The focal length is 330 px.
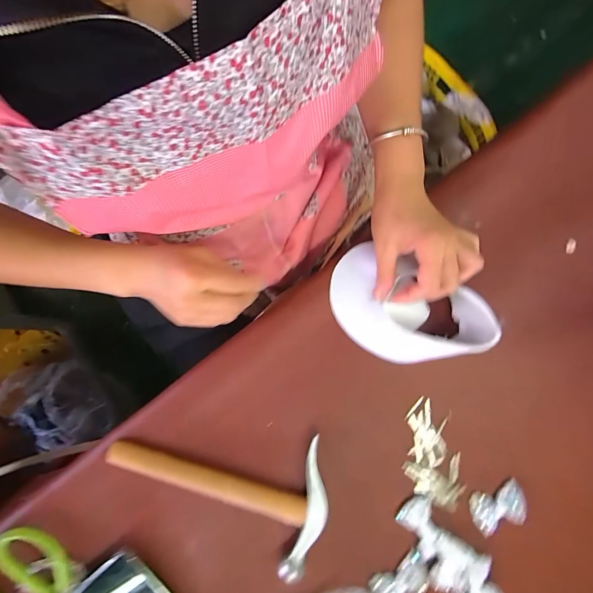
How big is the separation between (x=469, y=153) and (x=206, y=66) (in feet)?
3.182

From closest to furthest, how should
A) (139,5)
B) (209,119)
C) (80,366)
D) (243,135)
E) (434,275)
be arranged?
(139,5)
(209,119)
(243,135)
(434,275)
(80,366)

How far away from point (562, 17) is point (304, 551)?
1.977 metres

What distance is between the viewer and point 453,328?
0.387 meters

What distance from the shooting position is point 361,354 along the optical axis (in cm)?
38.7

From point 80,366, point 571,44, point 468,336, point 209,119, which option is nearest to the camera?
point 209,119

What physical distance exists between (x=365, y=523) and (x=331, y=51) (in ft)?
1.470

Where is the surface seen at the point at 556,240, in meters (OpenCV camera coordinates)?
(0.332, -0.071, 0.415)

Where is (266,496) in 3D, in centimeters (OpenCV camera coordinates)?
(-3.2, 21.4, 34.9)

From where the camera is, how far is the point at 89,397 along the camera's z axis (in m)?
0.937

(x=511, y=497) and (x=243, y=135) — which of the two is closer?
(x=243, y=135)

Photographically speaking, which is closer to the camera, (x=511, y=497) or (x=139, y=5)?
(x=139, y=5)

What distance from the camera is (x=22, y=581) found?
1.101 feet

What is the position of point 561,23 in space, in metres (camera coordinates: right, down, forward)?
(1.050, -1.083, 1.292)

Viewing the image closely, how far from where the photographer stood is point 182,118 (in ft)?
0.656

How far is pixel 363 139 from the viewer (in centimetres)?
47.7

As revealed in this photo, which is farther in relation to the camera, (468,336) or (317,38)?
(468,336)

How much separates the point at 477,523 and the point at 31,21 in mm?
534

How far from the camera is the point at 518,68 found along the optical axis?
4.440 ft

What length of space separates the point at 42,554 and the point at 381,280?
46.4 cm

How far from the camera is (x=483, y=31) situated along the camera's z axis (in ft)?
4.917

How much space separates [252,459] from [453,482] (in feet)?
0.745

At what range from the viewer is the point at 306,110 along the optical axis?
0.852 feet
